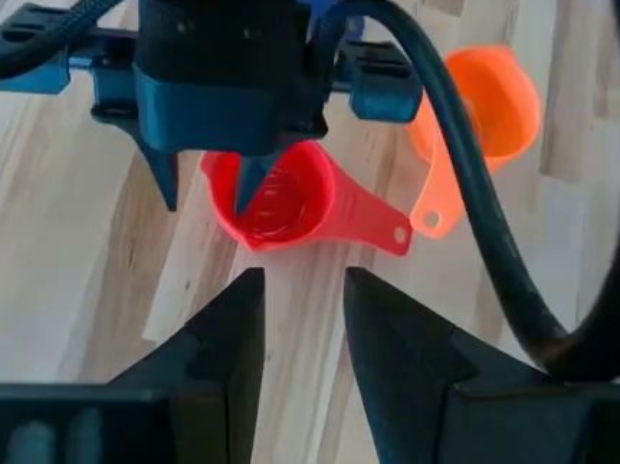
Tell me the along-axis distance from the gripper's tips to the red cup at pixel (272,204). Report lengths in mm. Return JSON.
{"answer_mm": 210}
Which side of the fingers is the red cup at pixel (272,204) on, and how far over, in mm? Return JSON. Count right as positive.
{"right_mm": -8}
